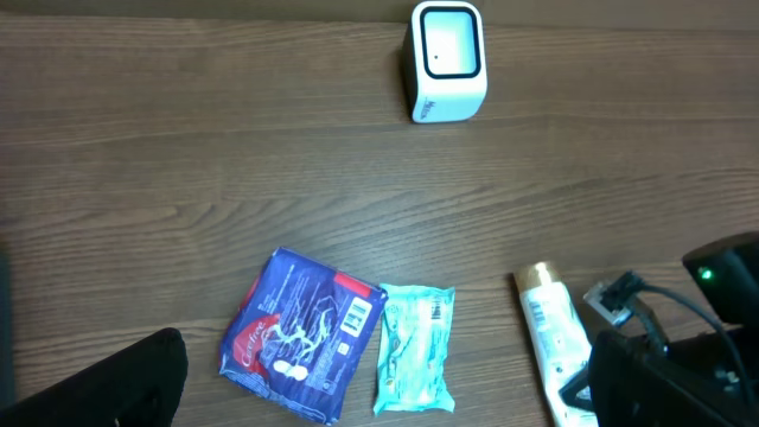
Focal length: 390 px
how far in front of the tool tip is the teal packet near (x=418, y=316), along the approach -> 243 mm
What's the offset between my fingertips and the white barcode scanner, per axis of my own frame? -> 73 mm right, 55 mm up, 421 mm forward
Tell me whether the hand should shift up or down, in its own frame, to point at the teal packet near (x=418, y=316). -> down
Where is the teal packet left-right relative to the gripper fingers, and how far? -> 38 mm right
